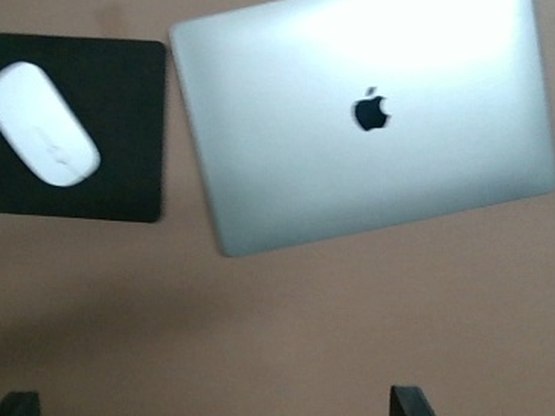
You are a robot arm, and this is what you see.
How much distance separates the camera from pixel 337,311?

21.8 in

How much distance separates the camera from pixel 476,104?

20.1 in

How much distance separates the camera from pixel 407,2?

19.4 in

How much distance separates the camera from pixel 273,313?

21.8 in

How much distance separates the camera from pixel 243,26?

19.4 in

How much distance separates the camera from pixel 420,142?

20.3 in

